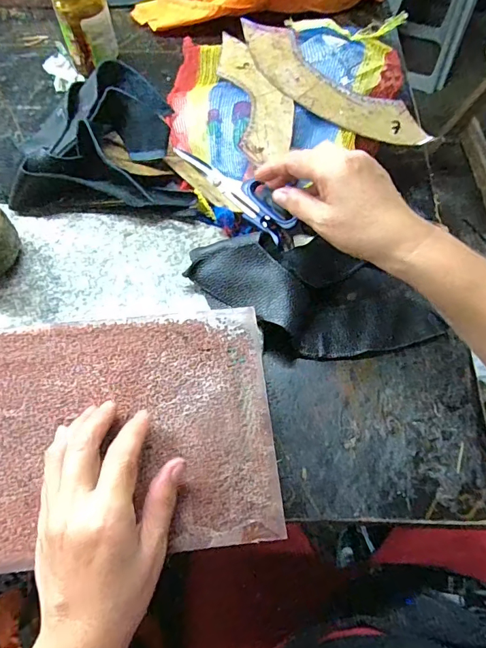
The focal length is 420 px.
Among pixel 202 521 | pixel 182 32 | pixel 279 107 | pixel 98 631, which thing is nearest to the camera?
pixel 98 631

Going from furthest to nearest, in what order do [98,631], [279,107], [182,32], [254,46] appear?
[182,32] → [254,46] → [279,107] → [98,631]

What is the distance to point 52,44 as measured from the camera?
595 millimetres

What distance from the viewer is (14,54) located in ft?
1.90

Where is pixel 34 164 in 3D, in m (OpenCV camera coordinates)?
(-0.209, -0.160, 0.421)

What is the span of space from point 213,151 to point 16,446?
35.3 cm

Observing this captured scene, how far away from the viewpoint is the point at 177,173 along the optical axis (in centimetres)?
45.7

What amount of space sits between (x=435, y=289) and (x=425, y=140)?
0.22 meters

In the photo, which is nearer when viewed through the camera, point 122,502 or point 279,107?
point 122,502

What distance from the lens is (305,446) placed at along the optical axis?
13.83 inches

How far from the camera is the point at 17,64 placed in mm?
567

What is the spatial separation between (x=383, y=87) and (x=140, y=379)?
424 mm

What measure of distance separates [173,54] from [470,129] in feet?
3.66

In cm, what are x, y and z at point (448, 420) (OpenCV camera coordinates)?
(17.6, 8.3, 36.0)

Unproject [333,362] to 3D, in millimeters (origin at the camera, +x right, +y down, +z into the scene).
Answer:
(83, 36, 389)

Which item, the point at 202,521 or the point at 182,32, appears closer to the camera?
the point at 202,521

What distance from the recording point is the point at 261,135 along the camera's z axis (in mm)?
445

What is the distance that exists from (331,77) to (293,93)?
0.05m

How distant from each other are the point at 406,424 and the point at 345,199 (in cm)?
19.7

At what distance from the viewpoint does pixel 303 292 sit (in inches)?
14.73

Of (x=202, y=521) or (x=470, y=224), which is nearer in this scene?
(x=202, y=521)

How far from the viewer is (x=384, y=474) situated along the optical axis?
342 mm

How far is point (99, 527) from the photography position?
0.783 feet
